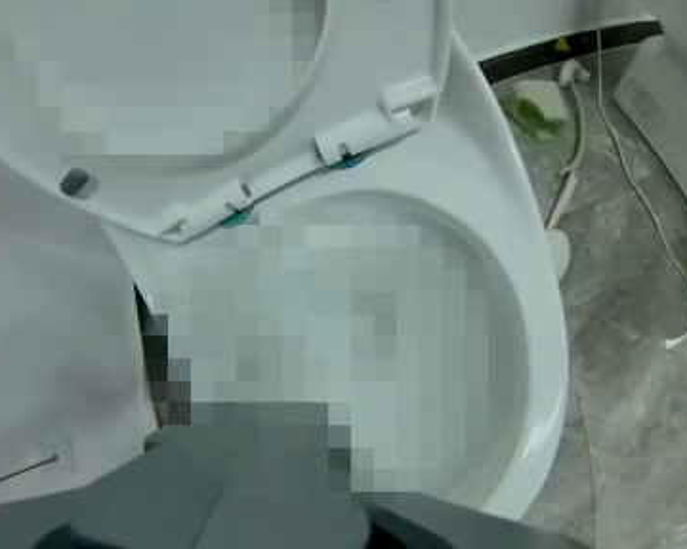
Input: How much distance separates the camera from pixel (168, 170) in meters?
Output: It's about 0.240 m away.
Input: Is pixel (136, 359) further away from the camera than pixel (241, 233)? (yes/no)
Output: Yes
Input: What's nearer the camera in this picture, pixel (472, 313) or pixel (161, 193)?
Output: Looks like pixel (161, 193).
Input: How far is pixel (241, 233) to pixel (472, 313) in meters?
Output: 0.275 m or so.
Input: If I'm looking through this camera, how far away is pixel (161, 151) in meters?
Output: I'd estimate 0.216 m.
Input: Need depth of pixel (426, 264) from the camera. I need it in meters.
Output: It's 0.353 m away.
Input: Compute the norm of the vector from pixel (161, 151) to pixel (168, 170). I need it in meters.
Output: Just about 0.027 m.
